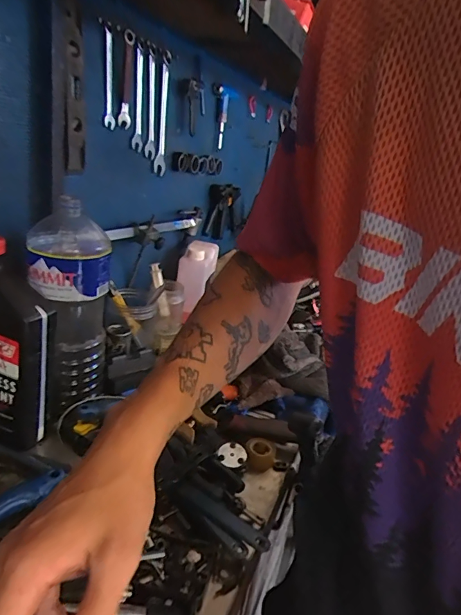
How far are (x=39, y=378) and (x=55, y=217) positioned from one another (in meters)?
0.208

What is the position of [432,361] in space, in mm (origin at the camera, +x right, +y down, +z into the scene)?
(117, 31, 237)

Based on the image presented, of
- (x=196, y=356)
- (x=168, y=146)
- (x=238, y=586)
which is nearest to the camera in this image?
(x=196, y=356)

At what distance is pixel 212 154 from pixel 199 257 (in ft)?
0.946

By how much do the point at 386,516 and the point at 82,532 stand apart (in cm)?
19.3

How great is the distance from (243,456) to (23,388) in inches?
11.40

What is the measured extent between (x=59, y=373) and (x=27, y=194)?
0.245m

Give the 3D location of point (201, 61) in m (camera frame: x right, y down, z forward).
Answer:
(-0.062, -0.529, 0.882)

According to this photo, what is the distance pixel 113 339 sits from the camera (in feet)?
2.303

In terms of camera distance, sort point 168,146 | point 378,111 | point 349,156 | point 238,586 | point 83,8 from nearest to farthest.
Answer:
point 378,111, point 349,156, point 238,586, point 83,8, point 168,146

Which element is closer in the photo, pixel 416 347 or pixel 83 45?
pixel 416 347

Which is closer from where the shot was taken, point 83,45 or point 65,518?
point 65,518

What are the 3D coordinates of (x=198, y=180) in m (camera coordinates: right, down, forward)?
(-0.078, -0.306, 0.991)

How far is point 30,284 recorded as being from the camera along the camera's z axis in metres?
0.517

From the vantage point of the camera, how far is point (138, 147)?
2.484 ft

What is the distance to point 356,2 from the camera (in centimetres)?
23.8

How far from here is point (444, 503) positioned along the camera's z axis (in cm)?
24.0

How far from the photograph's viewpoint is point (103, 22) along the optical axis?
601 mm

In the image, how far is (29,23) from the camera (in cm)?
50.7

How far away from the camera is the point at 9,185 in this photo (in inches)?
20.48

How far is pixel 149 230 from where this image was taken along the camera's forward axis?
769mm

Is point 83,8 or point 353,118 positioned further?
point 83,8
